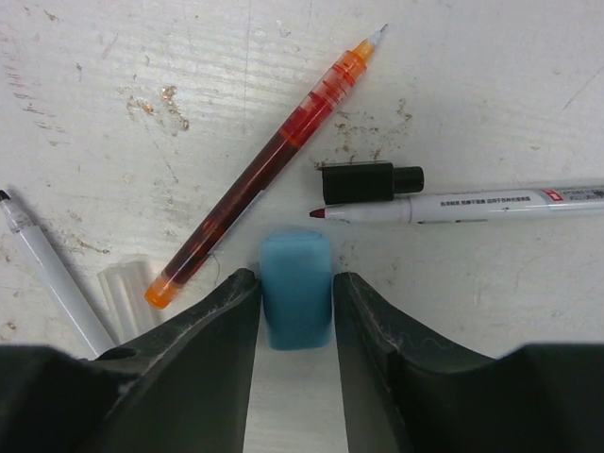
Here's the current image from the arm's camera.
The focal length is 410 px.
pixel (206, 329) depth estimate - 0.087 m
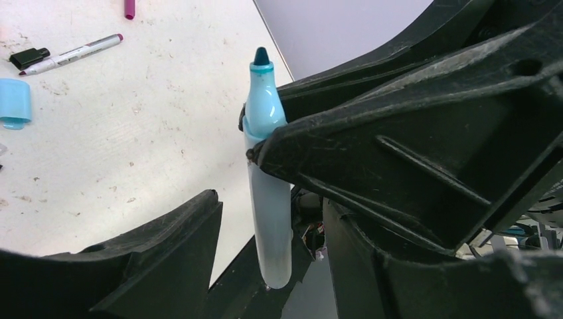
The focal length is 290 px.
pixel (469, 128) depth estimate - 0.094 m
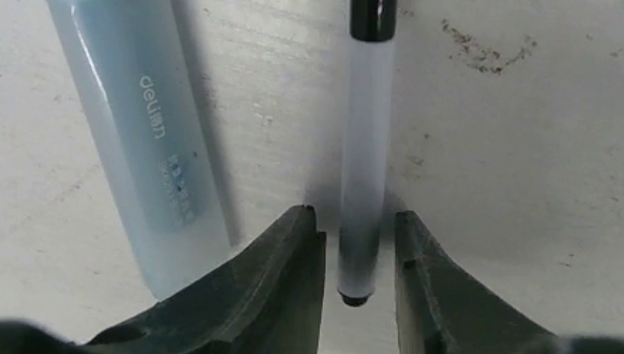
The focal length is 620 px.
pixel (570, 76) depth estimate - 0.122 m
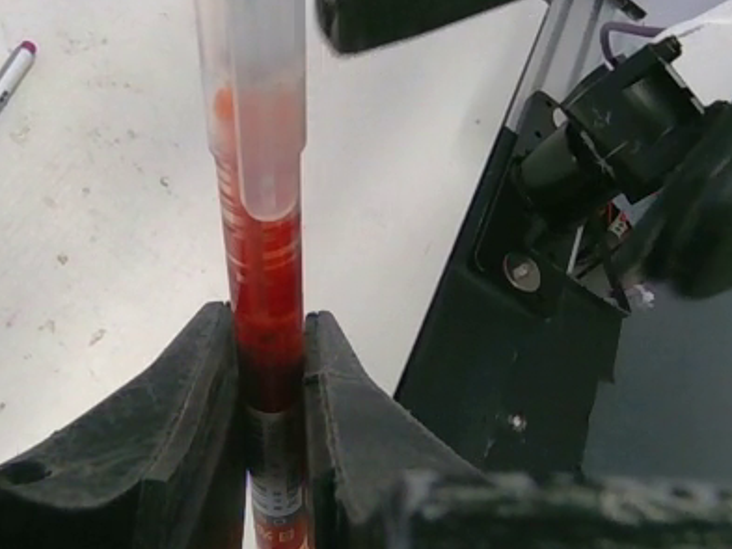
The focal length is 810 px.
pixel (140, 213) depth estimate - 0.435 m
